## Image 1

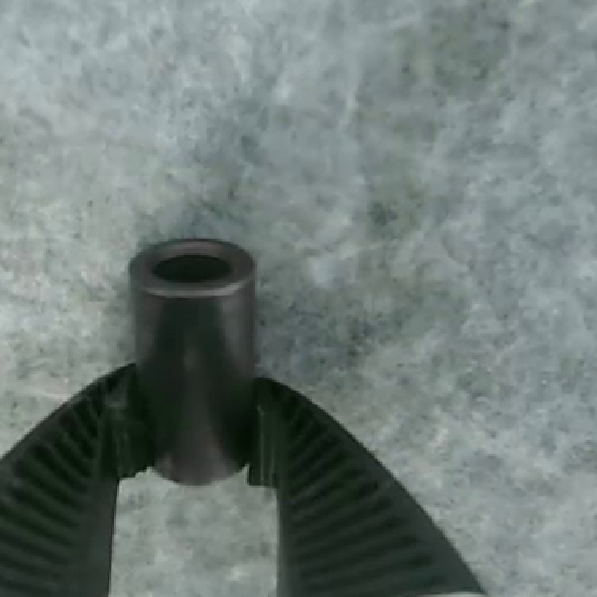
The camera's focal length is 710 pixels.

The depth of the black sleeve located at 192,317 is 10 centimeters.
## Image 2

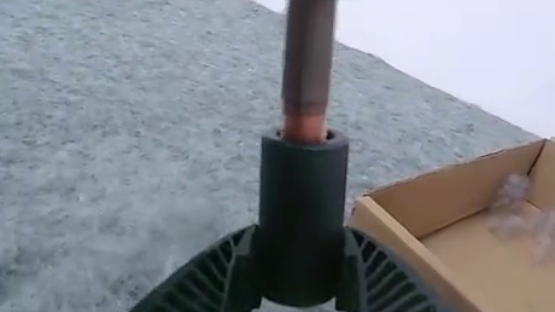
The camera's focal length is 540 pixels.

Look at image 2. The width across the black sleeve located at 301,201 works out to 2 centimeters.
